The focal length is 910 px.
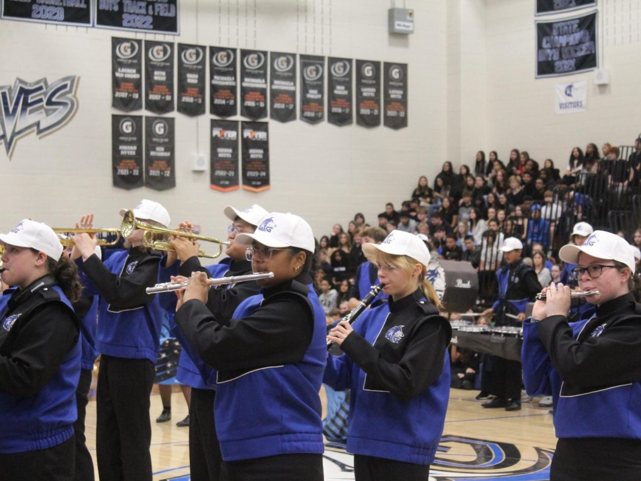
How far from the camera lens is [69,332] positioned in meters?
3.94

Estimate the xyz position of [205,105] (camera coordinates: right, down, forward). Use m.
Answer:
(-2.29, -2.69, 18.12)

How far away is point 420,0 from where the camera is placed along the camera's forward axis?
67.1ft

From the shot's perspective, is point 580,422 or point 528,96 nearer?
point 580,422

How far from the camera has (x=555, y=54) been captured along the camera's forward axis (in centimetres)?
1936

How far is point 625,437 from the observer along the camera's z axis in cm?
380

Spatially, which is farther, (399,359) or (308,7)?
(308,7)

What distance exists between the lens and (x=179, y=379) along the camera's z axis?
5.16 meters

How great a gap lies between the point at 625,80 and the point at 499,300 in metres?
7.92

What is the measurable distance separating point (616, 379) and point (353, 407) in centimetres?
116

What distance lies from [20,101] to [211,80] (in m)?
3.75

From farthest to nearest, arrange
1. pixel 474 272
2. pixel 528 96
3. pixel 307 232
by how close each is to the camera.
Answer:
pixel 528 96
pixel 474 272
pixel 307 232

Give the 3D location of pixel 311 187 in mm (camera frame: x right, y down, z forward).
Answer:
(-191, -1124, 19202)

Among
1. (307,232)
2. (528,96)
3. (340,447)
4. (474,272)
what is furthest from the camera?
(528,96)

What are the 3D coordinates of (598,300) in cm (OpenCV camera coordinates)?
(123, 26, 403)

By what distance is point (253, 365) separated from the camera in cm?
356

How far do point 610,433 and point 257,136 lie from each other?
1524 centimetres

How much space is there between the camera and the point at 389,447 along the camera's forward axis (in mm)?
3939

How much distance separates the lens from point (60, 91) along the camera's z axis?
16.7m

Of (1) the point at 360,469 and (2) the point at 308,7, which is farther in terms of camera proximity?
(2) the point at 308,7

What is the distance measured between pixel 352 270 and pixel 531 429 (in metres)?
8.07

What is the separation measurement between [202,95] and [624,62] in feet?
27.7

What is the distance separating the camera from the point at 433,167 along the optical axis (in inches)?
816
